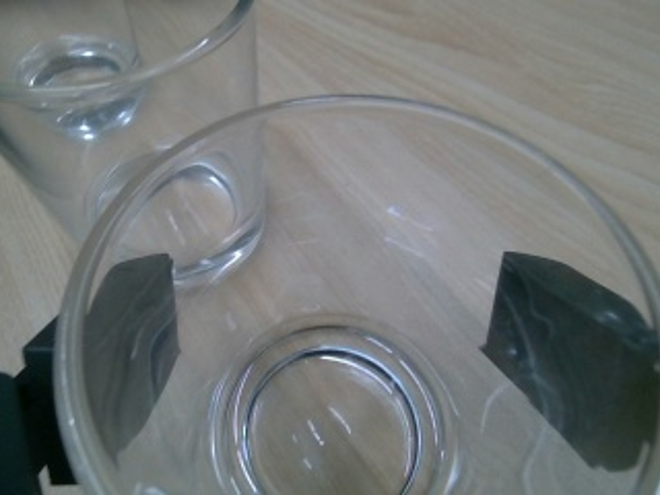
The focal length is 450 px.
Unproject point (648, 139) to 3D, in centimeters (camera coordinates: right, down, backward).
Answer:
(13.6, -4.7, -20.3)

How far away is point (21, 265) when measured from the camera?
0.494 feet

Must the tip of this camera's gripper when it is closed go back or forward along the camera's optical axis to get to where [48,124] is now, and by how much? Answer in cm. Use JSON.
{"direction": "back", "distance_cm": 2.5}

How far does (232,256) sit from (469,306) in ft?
0.26

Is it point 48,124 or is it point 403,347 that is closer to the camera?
point 48,124

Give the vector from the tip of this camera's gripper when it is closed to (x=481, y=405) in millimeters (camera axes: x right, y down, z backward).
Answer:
(38, 34, -4)

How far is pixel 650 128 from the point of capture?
0.677ft

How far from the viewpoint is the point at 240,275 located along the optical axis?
14.8 cm

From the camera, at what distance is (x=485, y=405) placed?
0.12 metres

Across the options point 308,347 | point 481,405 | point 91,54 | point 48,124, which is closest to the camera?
point 48,124

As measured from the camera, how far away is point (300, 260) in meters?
0.16

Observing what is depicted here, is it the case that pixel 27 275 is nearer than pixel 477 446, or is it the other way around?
pixel 477 446

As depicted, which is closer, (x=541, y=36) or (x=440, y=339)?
(x=440, y=339)

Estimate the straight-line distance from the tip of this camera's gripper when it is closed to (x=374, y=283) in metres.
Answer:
0.04

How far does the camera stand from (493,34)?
0.812 ft

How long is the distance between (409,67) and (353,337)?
153 millimetres

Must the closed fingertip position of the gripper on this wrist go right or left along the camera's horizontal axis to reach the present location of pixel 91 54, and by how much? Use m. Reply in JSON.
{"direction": "left", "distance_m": 0.110}

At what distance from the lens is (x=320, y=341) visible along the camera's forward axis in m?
0.14

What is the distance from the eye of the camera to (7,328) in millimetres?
137

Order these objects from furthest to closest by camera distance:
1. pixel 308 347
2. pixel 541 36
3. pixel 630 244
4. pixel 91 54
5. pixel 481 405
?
pixel 541 36
pixel 91 54
pixel 630 244
pixel 308 347
pixel 481 405

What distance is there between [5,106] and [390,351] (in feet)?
0.36

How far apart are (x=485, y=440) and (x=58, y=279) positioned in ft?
0.46

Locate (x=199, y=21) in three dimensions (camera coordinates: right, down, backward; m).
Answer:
(-0.074, -0.127, -0.246)

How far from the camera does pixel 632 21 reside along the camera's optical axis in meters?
0.26

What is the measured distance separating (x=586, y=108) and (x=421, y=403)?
16.8cm

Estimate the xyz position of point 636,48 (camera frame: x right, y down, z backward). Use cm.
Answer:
(15.7, -10.3, -24.3)

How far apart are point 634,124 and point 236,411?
0.681ft
